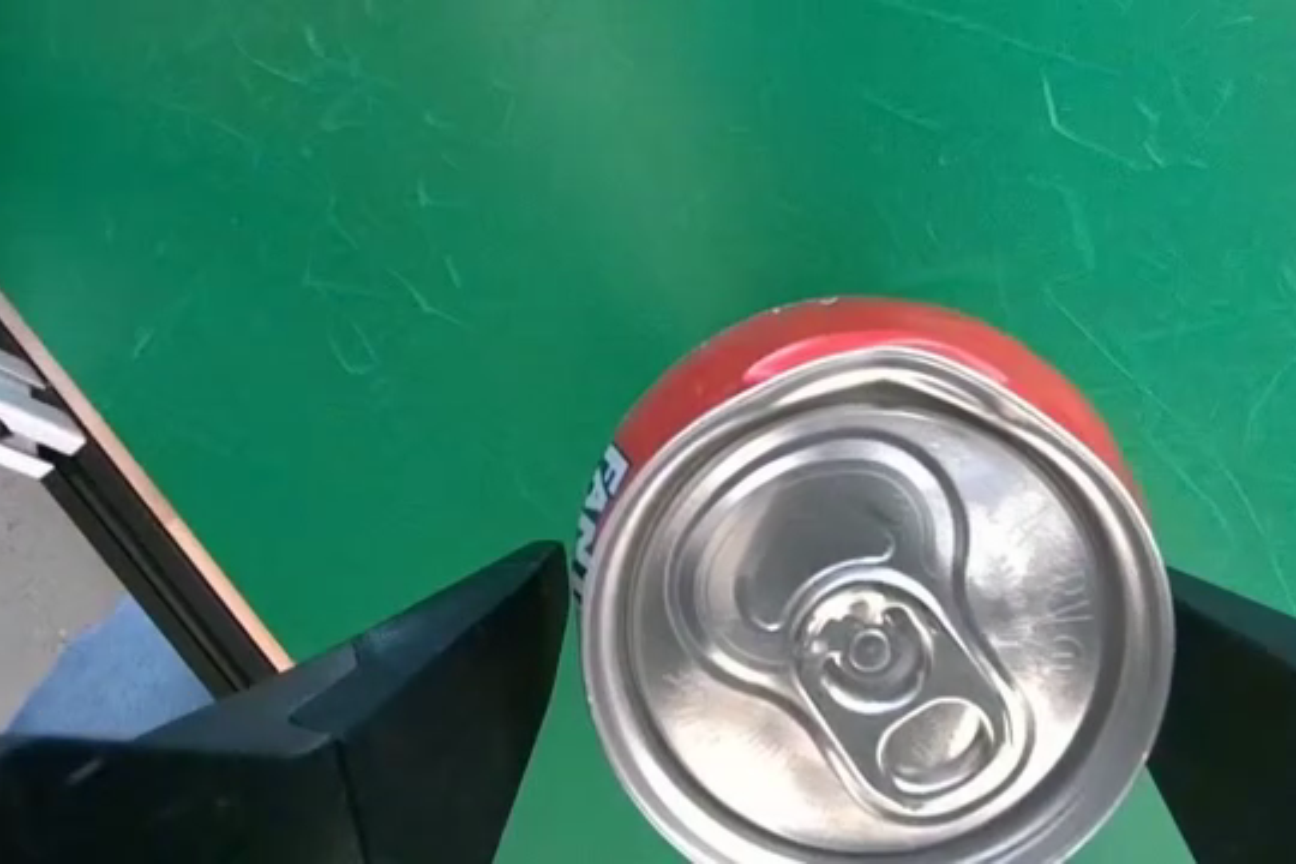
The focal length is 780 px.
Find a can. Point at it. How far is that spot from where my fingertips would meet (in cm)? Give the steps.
Where the fingertips would meet: at (828, 575), depth ~ 11.0 cm
Can: at (874, 589), depth ~ 8.4 cm
Forward = object depth - fingertip depth = 8.4 - 11.0 = -2.6 cm
Right of the fingertips ~ 0.3 cm
Down from the fingertips ~ -0.3 cm
Straight-line distance = sqrt(forward**2 + right**2 + down**2) = sqrt((-2.6)**2 + 0.3**2 + (-0.3)**2) = 2.6 cm
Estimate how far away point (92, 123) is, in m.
0.199
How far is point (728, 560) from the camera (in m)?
0.084
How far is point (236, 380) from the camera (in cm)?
20.7
